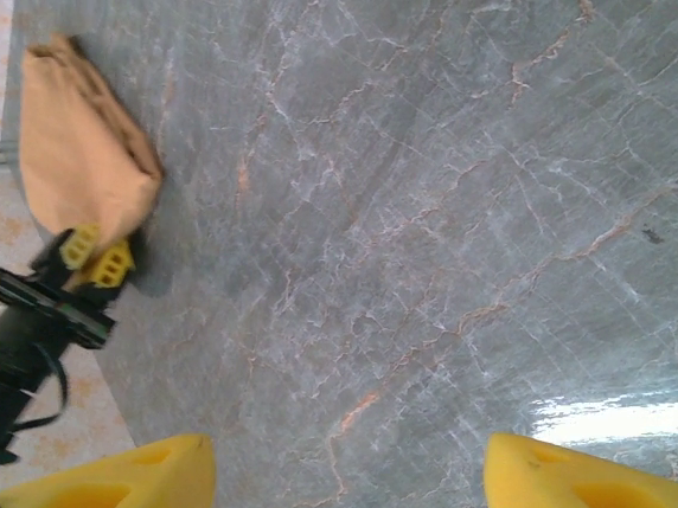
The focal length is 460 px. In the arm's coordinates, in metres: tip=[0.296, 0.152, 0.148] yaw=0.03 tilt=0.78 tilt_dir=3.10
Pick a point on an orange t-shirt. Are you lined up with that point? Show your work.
Orange t-shirt: at (76, 154)
Going straight down, the gripper lands at: (585, 275)
Gap right in the picture ≈ -0.437 m
Gap up in the picture ≈ 0.010 m
Picture right, in the arm's axes = (cos(yaw), sin(yaw)) = (cos(0.03), sin(0.03)) = (1.000, 0.030)
Picture up, in the arm's axes = (-sin(yaw), cos(yaw)) = (-0.030, 1.000)
Move = gap right × picture right + gap up × picture up = -0.437 × (1.000, 0.030) + 0.010 × (-0.030, 1.000) = (-0.437, -0.003) m
Goal = tip + move = (0.296, 0.152) + (-0.437, -0.003) = (-0.141, 0.149) m
Length of the move = √((-0.437)² + (-0.003)²) = 0.437 m
Lined up (within 0.02 m)? 0.437 ≥ 0.02, so no
